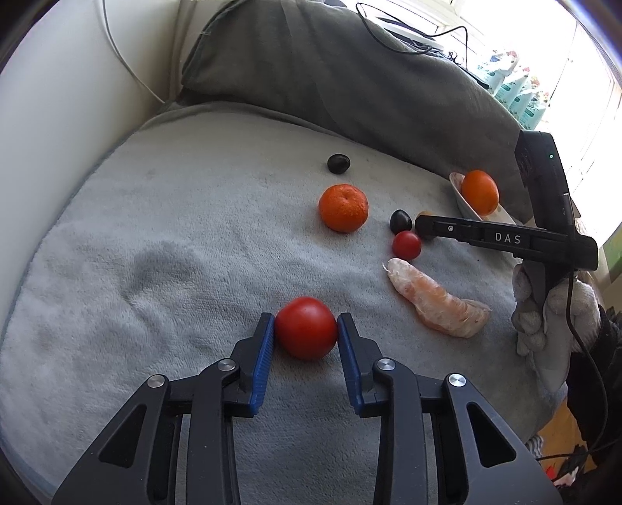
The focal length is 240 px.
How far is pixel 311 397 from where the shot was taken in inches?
4.20

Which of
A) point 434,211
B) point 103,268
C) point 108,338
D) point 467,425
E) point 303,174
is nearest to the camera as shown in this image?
point 467,425

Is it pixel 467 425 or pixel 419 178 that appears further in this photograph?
pixel 419 178

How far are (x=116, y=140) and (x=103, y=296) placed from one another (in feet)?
0.693

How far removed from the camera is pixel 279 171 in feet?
0.732

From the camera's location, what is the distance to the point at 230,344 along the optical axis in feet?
0.371

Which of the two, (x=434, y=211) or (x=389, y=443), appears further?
(x=434, y=211)

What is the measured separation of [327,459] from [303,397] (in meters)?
0.037

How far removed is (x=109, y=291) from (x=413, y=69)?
391 mm

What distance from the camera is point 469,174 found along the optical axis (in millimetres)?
301

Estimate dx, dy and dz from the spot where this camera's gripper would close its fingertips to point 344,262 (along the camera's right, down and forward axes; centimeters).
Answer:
(2.8, -3.1, 4.3)

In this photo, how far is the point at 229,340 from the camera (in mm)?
114

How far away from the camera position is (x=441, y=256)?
0.711 ft

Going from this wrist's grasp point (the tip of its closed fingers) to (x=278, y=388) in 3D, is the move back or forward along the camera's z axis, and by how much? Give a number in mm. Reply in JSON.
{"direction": "back", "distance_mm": 25}

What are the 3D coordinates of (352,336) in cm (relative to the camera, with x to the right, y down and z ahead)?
(2.0, 3.4, 9.9)

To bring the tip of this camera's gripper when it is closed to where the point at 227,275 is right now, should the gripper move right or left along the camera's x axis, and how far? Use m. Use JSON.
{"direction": "left", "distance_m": 0.046}

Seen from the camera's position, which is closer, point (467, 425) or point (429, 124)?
point (467, 425)

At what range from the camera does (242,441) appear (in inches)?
3.29

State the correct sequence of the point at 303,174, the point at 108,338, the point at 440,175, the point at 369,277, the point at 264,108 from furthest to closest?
the point at 440,175 > the point at 264,108 > the point at 303,174 > the point at 369,277 > the point at 108,338

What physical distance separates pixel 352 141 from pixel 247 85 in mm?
180

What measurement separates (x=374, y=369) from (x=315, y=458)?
61mm

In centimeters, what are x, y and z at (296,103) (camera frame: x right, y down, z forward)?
(-1.4, -22.5, 29.5)

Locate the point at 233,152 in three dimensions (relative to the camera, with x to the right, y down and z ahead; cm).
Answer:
(-7.6, -11.1, 22.5)

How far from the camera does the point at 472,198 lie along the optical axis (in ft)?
0.962

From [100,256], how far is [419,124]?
41.0cm

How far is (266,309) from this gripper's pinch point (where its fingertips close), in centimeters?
2.3

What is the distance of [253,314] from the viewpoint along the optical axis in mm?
127
